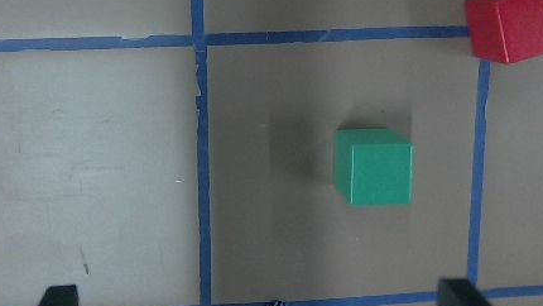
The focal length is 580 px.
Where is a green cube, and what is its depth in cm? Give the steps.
Location: (371, 157)
Endpoints: (335, 167), (412, 167)
Apparent span = 412 − 335 = 77 px
True span ≈ 6.1 cm
Distance from the camera = focal length × true span ÷ apparent span = 580 × 6.1 ÷ 77 = 45.9 cm
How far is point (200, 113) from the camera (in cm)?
49.0
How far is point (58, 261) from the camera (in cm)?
50.4
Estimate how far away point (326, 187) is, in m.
0.51
